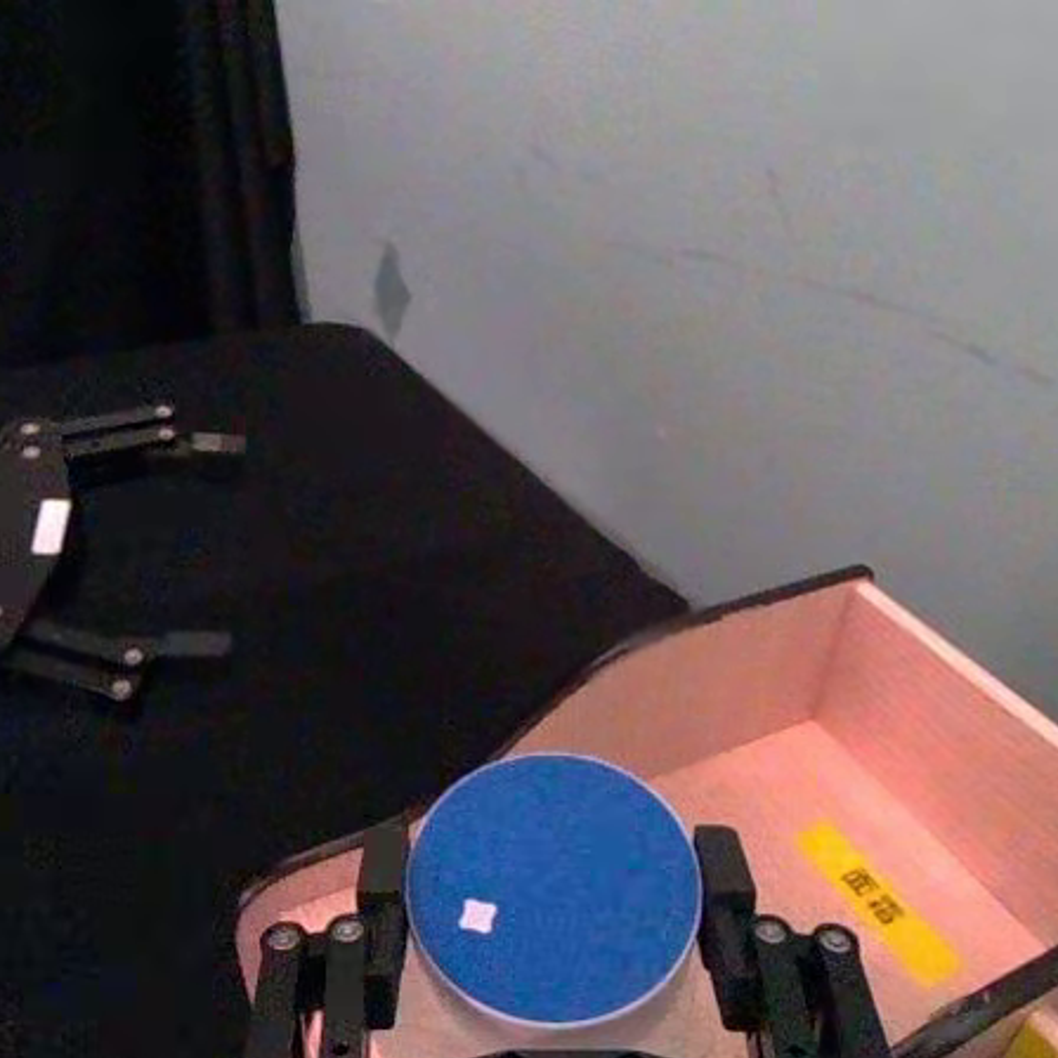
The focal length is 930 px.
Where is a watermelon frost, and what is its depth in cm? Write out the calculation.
Position in the image: (551, 886)
Endpoints: (405, 891), (700, 891)
Size in pixels = 700 - 405 = 295 px
True size ≈ 4.7 cm
Distance = focal length × true size / size in pixels = 930 × 4.7 / 295 = 14.8 cm
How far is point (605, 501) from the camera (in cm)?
53.2
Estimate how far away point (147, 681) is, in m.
0.269
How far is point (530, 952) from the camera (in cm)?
14.1
